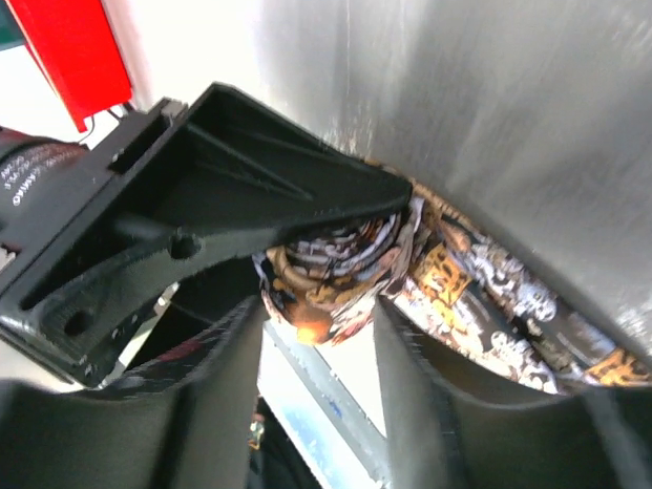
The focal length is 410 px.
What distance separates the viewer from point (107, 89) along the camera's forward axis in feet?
1.529

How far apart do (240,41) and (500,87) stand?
5.98 inches

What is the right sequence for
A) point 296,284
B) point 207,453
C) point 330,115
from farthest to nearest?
point 330,115 → point 296,284 → point 207,453

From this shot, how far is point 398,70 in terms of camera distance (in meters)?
0.133

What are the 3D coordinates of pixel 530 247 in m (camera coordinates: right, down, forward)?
(0.061, 0.001, 0.122)

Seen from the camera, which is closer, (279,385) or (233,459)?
(233,459)

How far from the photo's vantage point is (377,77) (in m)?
0.142

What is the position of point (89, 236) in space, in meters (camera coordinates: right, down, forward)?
(-0.065, -0.002, 0.113)

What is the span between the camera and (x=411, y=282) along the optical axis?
16.9cm

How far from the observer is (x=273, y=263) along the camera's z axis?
149mm

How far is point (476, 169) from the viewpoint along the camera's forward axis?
0.410 feet

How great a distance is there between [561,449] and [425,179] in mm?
116

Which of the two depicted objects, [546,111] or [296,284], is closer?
[546,111]

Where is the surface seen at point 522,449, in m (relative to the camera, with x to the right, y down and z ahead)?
(0.023, 0.024, 0.047)

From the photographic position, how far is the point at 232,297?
166 mm

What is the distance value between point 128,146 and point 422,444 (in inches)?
4.89

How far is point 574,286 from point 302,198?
8.5cm

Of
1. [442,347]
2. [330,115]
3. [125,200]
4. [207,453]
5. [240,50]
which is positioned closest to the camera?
[207,453]

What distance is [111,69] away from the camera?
0.455 metres

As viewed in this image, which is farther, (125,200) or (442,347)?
(125,200)

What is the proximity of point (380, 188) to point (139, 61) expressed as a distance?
1.228 ft

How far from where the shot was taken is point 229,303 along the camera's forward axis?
16.4cm

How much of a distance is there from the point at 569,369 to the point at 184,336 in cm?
13.1
